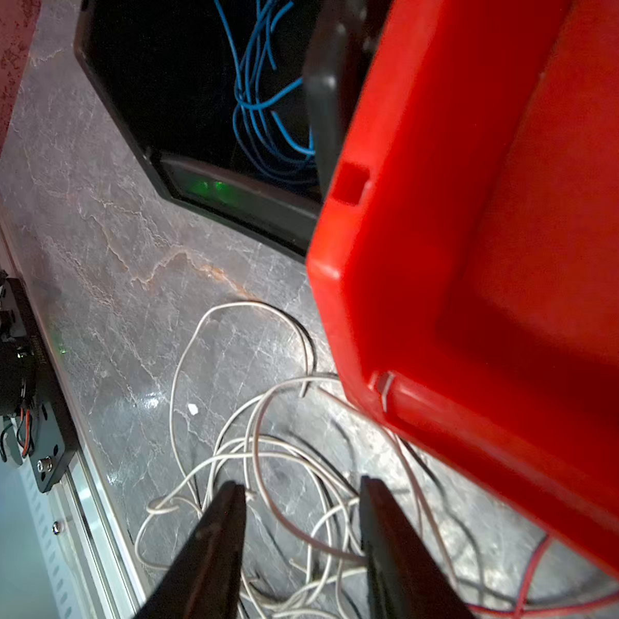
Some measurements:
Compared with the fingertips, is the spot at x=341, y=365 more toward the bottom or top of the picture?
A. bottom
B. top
B
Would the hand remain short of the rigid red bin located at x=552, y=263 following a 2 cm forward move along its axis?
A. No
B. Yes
B
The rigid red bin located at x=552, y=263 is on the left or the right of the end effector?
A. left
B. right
B
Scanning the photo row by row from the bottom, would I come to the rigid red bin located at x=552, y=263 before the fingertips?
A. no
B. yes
A
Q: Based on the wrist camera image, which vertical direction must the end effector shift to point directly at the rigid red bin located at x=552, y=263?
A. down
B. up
B
